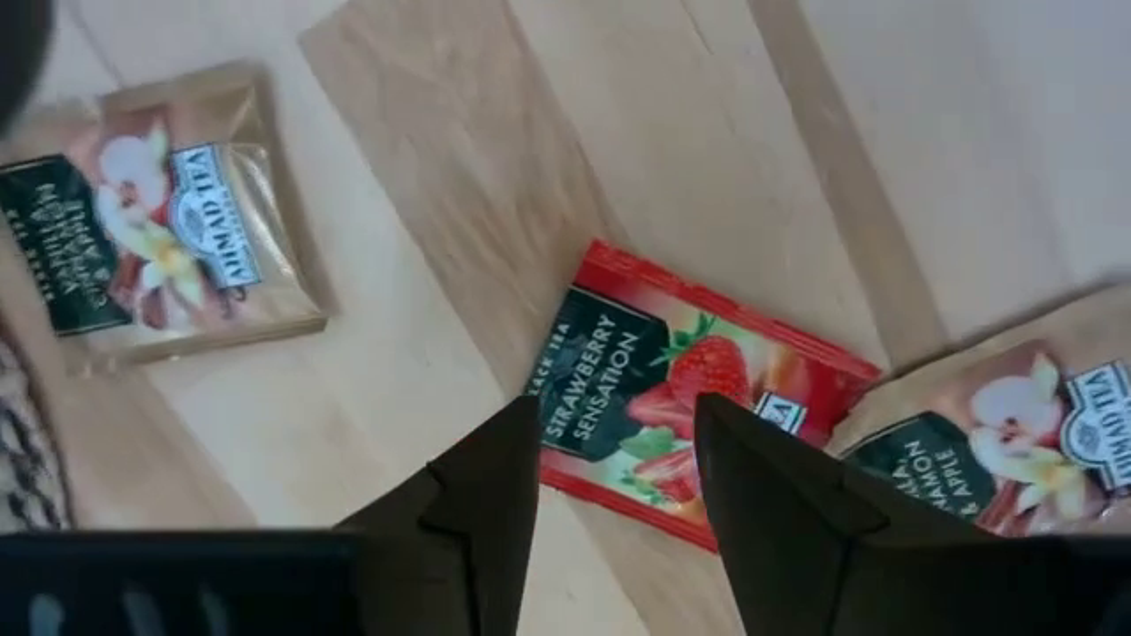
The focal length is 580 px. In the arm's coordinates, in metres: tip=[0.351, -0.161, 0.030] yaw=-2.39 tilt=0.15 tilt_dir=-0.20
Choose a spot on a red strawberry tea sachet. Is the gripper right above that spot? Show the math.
Red strawberry tea sachet: at (654, 343)
Going straight down, the gripper lands at: (621, 365)
Offset right in the picture: about 0.008 m
Offset up in the picture: about 0.006 m
Picture right, in the arm's axes = (cos(yaw), sin(yaw)) = (cos(-2.39), sin(-2.39)) = (-0.731, -0.683)
Picture up, in the arm's axes = (-sin(yaw), cos(yaw)) = (0.683, -0.731)
Move = offset right * picture right + offset up * picture up = 0.008 * (-0.731, -0.683) + 0.006 * (0.683, -0.731) = (-0.002, -0.010) m
New position = tip + move = (0.351, -0.161) + (-0.002, -0.010) = (0.349, -0.171) m
Length of the move = sqrt((-0.002)^2 + (-0.010)^2) = 0.010 m
Lined up (within 0.02 m)? 0.010 < 0.02, so yes
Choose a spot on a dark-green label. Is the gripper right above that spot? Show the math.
Dark-green label: at (45, 191)
Going straight down, the gripper lands at: (621, 365)
Offset right in the picture: about -0.140 m
Offset up in the picture: about 0.045 m
Picture right, in the arm's axes = (cos(yaw), sin(yaw)) = (cos(-2.39), sin(-2.39)) = (-0.731, -0.683)
Picture up, in the arm's axes = (-sin(yaw), cos(yaw)) = (0.683, -0.731)
Move = offset right * picture right + offset up * picture up = -0.140 * (-0.731, -0.683) + 0.045 * (0.683, -0.731) = (0.133, 0.063) m
New position = tip + move = (0.351, -0.161) + (0.133, 0.063) = (0.484, -0.098) m
Length of the move = sqrt(0.133^2 + 0.063^2) = 0.147 m
Lined up (within 0.02 m)? 0.147 >= 0.02, so no
